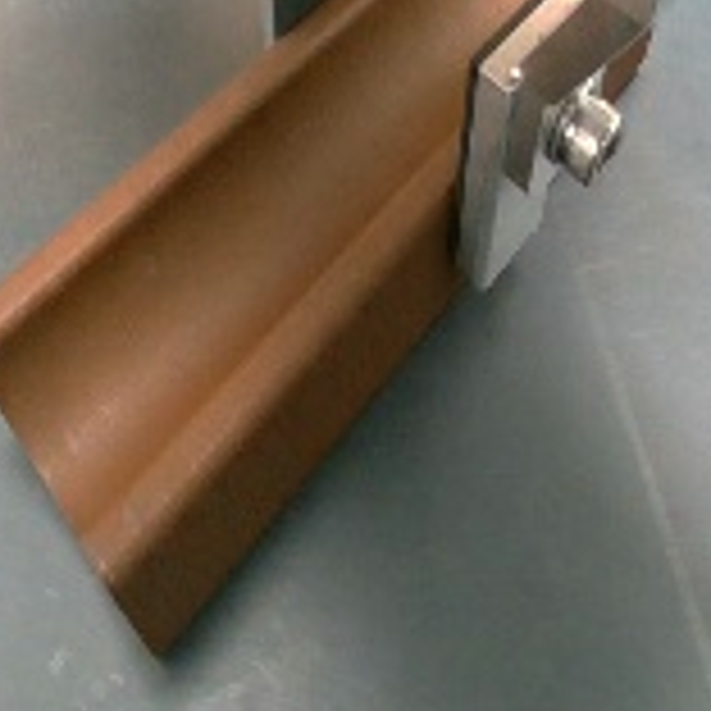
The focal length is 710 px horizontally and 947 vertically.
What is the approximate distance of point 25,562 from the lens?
5.08 inches

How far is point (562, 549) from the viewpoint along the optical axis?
0.414 ft

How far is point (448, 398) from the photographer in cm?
13.9

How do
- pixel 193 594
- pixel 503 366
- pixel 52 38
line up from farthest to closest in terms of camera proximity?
pixel 52 38
pixel 503 366
pixel 193 594

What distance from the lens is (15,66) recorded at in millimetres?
185

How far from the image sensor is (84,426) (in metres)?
0.12

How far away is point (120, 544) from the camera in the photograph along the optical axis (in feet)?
0.36

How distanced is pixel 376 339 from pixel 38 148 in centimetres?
9.6

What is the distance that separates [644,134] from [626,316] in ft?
0.14

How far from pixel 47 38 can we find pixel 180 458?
121 millimetres

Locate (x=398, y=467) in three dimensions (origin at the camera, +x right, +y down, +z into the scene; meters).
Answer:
(0.008, 0.015, 0.134)

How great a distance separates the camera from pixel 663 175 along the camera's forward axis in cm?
16.1

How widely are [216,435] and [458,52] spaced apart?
0.09 meters

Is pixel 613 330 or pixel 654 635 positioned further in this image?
pixel 613 330

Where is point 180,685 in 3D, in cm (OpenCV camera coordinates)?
(-2.9, 4.0, 12.0)

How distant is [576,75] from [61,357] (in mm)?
92

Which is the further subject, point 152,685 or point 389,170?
point 389,170

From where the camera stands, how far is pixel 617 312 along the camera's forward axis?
5.75 inches

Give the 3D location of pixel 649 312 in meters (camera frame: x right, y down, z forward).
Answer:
(0.061, -0.007, 0.146)

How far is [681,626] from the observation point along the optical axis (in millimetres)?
120

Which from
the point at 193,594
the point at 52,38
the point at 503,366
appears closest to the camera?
the point at 193,594

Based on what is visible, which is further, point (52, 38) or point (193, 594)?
point (52, 38)

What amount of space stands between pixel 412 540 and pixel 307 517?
0.02m
